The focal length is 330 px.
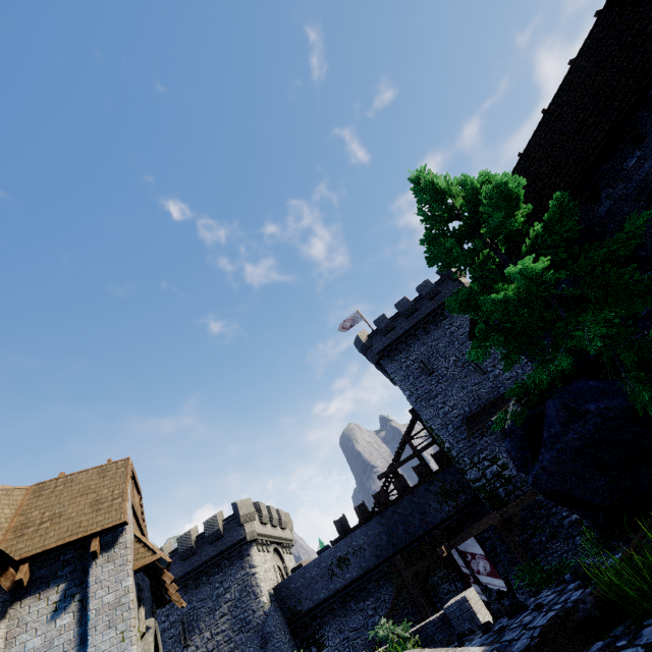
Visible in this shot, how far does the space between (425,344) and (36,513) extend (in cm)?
2569

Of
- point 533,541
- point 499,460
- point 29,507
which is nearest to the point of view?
point 29,507

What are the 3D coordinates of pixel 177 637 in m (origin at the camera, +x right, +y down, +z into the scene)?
(-11.16, 23.43, 24.55)

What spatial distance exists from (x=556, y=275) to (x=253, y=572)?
30.0 metres

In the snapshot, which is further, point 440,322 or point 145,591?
point 440,322

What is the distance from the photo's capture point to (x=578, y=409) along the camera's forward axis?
607 cm

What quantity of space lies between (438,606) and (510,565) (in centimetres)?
662

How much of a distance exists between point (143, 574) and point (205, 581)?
62.8ft

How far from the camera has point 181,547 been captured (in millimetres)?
27156

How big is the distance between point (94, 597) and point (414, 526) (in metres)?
21.8

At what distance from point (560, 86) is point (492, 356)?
1905 centimetres

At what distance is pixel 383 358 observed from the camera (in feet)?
97.3

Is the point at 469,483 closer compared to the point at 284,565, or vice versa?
the point at 469,483

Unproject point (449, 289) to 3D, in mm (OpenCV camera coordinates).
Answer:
(10993, -3212, 28953)

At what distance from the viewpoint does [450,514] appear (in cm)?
2378

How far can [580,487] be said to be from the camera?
6188 mm

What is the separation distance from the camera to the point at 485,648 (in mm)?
2289

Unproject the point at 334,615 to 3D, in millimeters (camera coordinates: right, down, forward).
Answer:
(635, 21268, 23922)

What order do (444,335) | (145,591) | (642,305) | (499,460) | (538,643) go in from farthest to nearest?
(444,335)
(499,460)
(145,591)
(642,305)
(538,643)

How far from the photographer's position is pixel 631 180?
7816mm

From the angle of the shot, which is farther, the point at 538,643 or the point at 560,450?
the point at 560,450

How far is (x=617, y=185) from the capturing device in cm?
804

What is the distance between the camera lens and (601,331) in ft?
16.2
